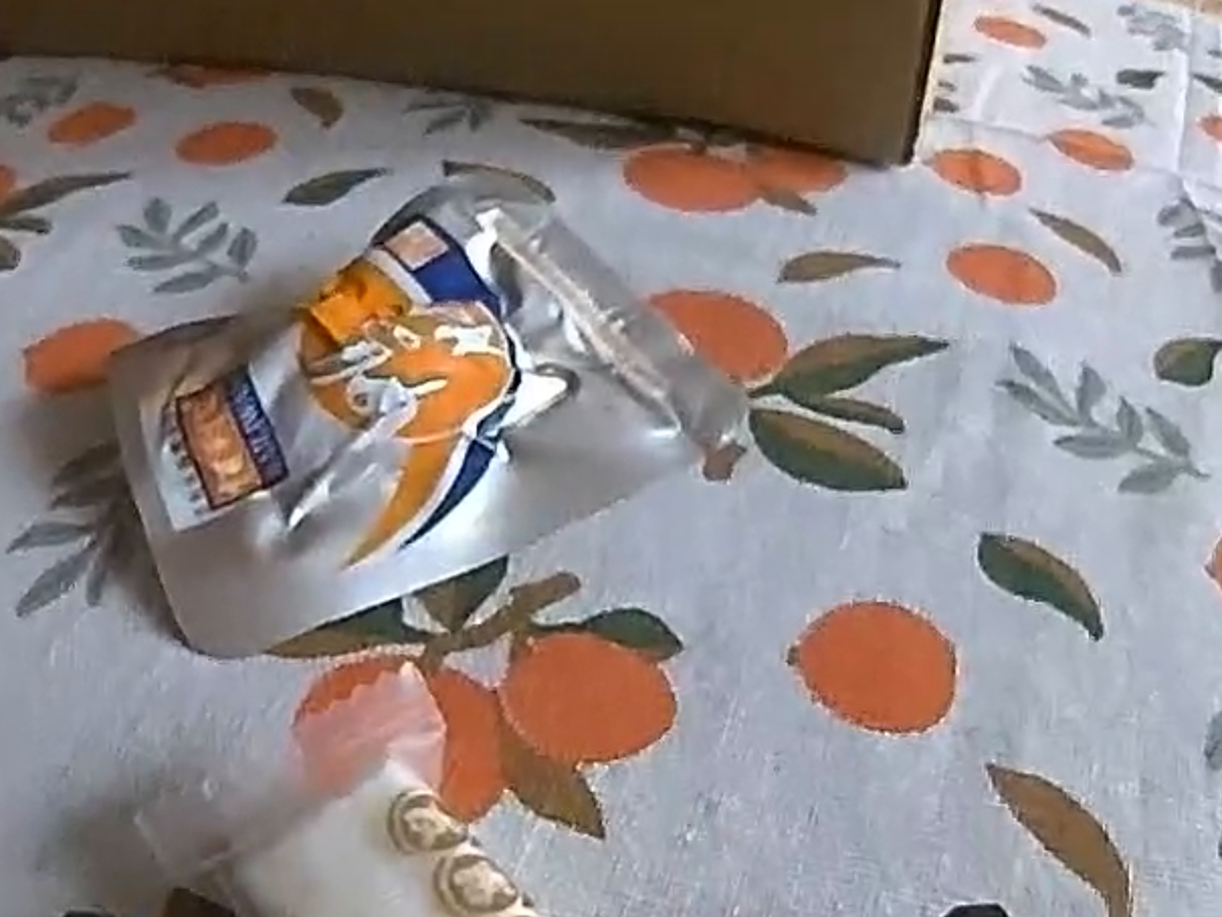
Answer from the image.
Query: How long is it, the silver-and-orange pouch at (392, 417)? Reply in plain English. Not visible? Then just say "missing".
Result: The actual length of the silver-and-orange pouch at (392, 417) is close to 8.1 cm.
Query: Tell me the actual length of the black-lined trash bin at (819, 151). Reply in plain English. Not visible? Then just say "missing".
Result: missing
